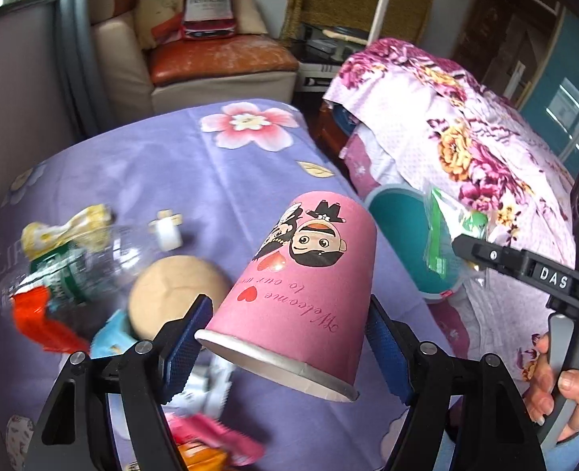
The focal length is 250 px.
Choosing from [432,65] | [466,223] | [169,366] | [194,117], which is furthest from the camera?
[432,65]

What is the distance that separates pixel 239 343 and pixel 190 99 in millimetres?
1047

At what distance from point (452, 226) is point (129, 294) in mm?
307

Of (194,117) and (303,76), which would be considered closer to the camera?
(194,117)

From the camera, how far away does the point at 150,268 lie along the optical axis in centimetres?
20.3

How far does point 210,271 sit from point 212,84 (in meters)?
0.915

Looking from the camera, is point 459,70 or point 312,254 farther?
point 459,70

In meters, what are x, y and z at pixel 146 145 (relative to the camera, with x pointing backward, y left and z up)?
(-0.320, 0.223, 0.141)

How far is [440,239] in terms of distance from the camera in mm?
177

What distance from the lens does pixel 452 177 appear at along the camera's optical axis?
1.450 ft

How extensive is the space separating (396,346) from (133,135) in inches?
17.50

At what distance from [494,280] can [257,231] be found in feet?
1.627

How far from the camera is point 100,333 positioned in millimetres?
158

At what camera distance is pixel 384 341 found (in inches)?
3.35

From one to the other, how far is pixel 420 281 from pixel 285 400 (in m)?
0.448

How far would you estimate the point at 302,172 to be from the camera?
335mm

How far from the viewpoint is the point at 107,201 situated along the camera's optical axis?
0.258m

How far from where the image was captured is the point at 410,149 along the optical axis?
0.516 metres

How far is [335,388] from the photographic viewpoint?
0.064 m

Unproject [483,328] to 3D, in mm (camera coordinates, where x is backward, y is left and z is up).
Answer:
(-414, -459, -217)

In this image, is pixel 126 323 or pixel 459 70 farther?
pixel 459 70

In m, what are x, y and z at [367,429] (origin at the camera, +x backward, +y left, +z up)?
(-0.175, -0.077, -0.187)

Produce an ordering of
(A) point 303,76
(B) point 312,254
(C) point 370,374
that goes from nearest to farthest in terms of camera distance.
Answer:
1. (B) point 312,254
2. (C) point 370,374
3. (A) point 303,76
